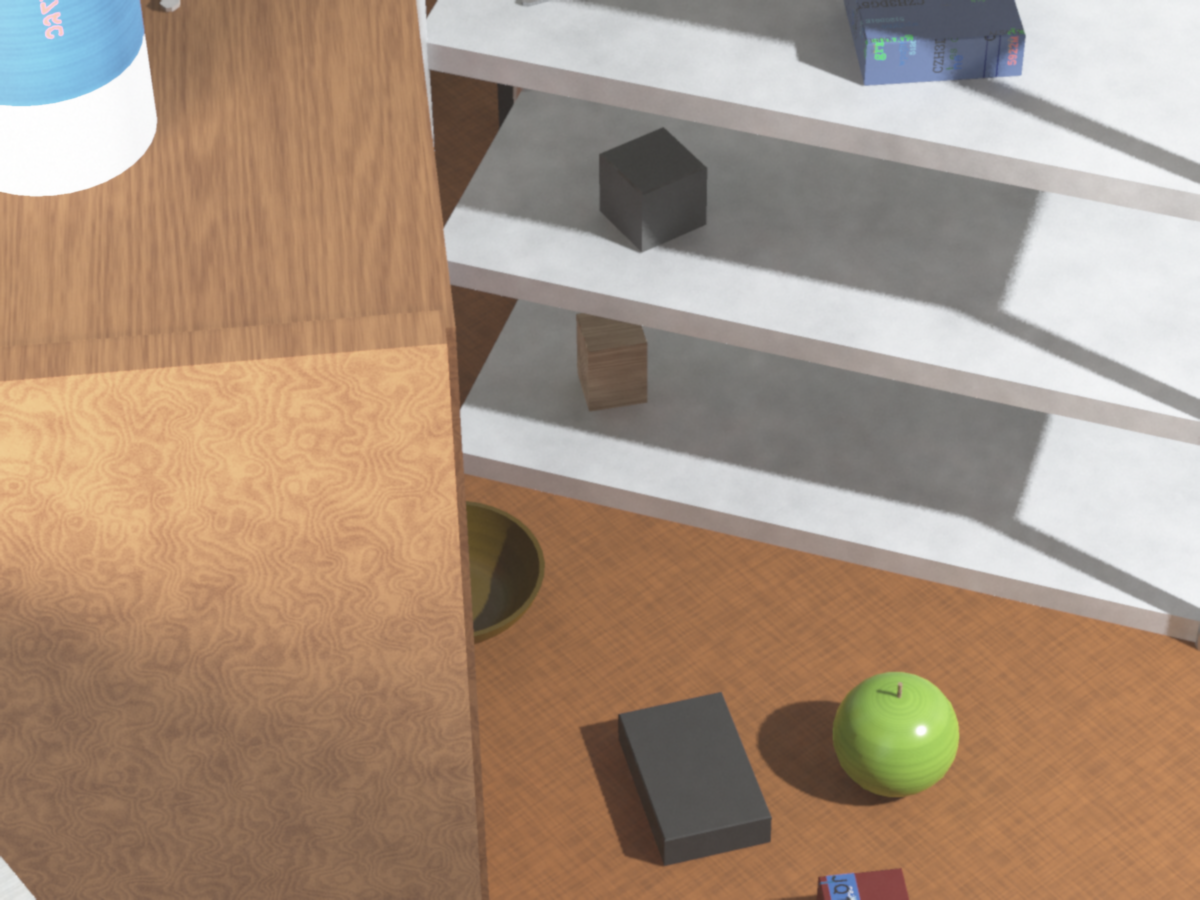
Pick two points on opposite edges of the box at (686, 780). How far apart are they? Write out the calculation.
Physical size ≈ 6.3 cm
Edge pixels: (640, 797), (747, 759)
Apparent size = sqrt((747 - 640)^2 + (797 - 759)^2) = 114 px
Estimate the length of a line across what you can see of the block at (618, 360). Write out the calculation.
Physical size ≈ 4.2 cm
Edge pixels: (577, 362), (647, 360)
Apparent size = sqrt((647 - 577)^2 + (362 - 360)^2) = 70 px
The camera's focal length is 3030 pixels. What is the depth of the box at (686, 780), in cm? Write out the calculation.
Distance = focal length * physical size / apparent size = 3030 * 6.3 / 114 = 167.4 cm
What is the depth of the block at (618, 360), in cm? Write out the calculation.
Distance = focal length * physical size / apparent size = 3030 * 4.2 / 70 = 181.8 cm
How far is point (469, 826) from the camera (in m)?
1.206
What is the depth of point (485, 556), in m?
1.758
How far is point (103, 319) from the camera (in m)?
1.034
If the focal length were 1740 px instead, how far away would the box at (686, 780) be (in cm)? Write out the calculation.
Distance = focal length * physical size / apparent size = 1740 * 6.3 / 114 = 96.2 cm
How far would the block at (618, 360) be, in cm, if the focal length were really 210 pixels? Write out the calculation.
Distance = focal length * physical size / apparent size = 210 * 4.2 / 70 = 12.6 cm
